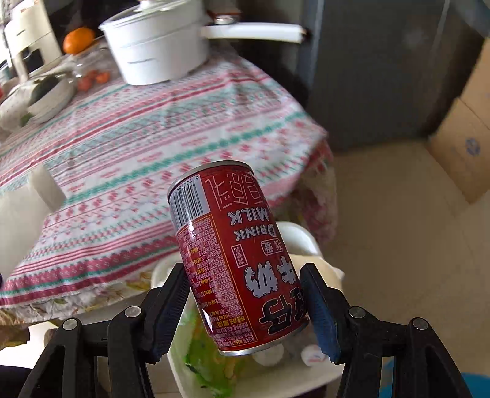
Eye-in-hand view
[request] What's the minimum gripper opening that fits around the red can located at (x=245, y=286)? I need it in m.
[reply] 0.050
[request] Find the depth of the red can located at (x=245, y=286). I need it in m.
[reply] 0.087
